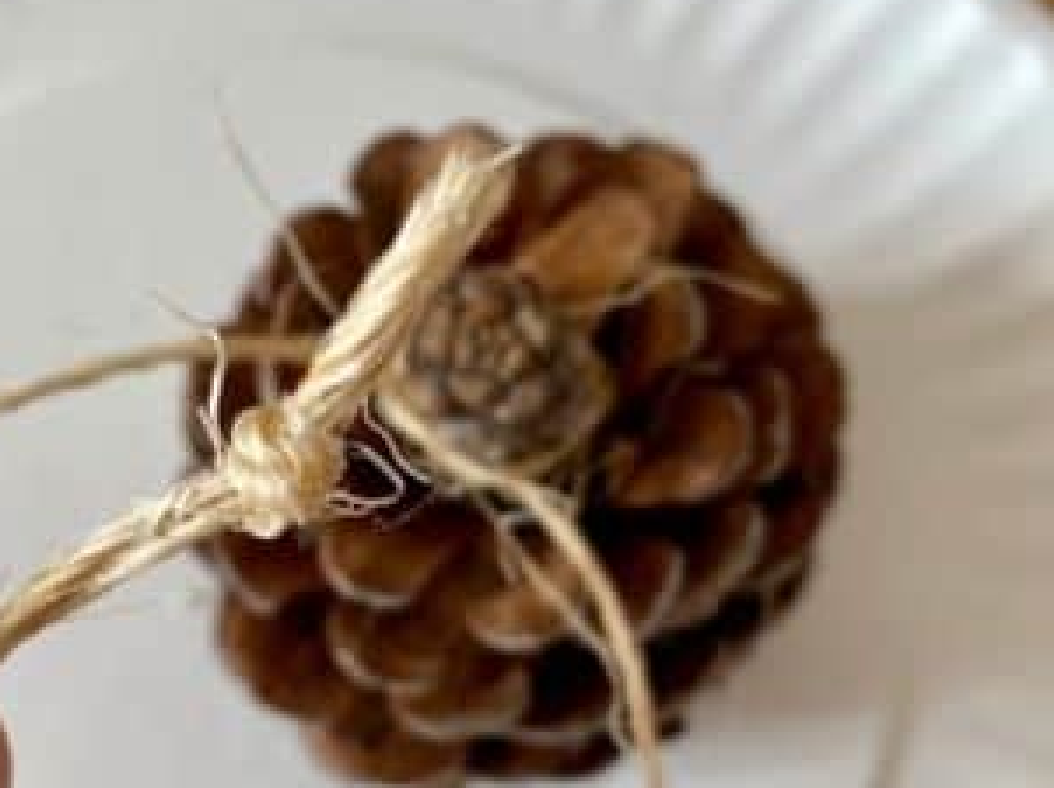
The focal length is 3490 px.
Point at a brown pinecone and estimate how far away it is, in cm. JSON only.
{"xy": [569, 404], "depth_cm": 25.5}
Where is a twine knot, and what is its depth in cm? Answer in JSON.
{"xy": [278, 471], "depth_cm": 19.8}
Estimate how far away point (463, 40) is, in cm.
30.9
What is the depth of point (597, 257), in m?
0.263
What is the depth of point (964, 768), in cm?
28.1
